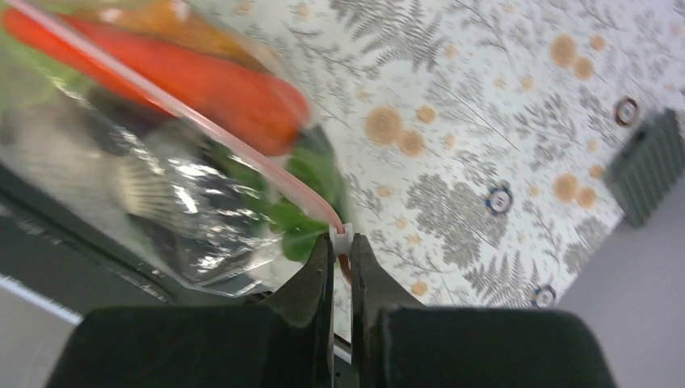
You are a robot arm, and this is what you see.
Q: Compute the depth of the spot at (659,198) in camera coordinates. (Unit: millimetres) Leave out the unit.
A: 522
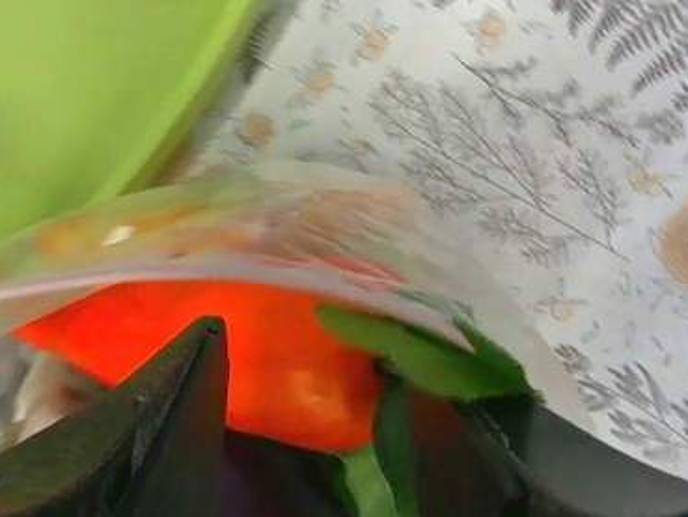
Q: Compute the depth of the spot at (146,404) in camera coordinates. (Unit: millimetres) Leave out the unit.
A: 99
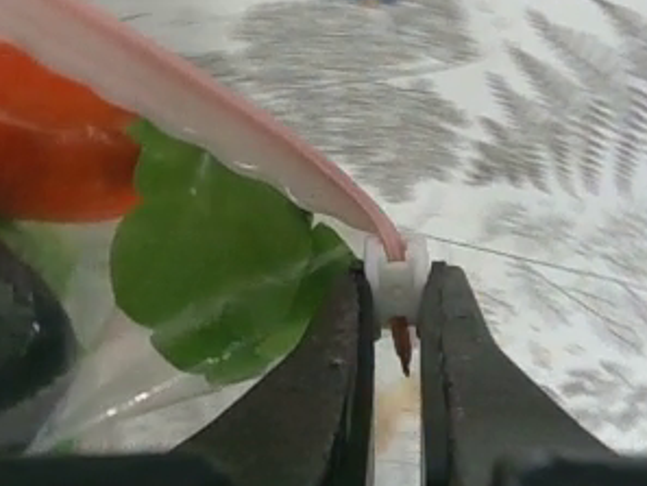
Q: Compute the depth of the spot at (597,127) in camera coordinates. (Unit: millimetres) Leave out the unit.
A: 447
